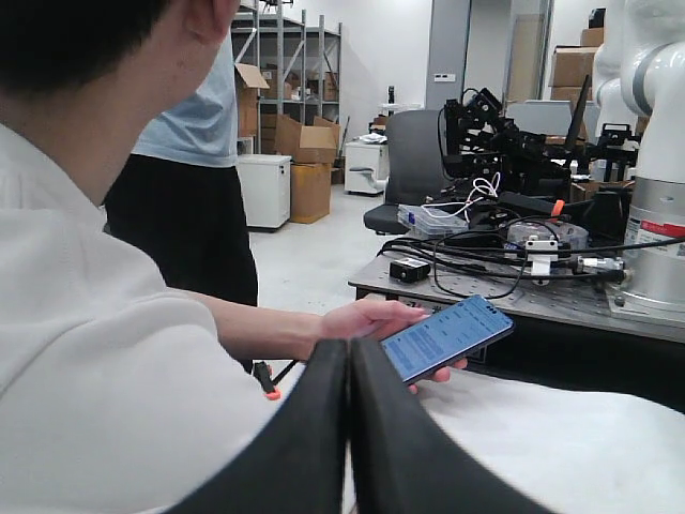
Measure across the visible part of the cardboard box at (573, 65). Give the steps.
True size ~ 21.3 cm
Edge pixels: (571, 85), (575, 47)
Apparent size = sqrt((575 - 571)**2 + (85 - 47)**2) = 38 px
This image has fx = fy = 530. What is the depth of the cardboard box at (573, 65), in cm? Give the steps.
Depth = focal length * true size / apparent size = 530 * 21.3 / 38 = 297.1 cm
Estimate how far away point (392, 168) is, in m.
2.884
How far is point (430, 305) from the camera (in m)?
0.672
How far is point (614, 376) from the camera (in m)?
0.594
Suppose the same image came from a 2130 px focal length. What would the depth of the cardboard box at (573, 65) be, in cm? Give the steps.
Depth = focal length * true size / apparent size = 2130 * 21.3 / 38 = 1193.9 cm
